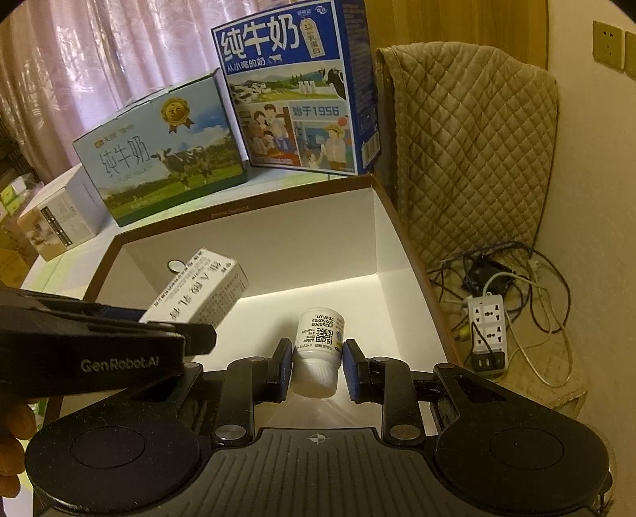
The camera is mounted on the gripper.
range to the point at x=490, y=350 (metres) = 0.47
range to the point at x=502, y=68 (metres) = 0.38
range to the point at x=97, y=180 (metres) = 0.40
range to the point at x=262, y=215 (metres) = 0.24
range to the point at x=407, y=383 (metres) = 0.08
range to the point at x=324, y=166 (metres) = 0.45
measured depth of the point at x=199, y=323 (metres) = 0.16
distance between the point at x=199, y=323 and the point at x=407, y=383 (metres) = 0.12
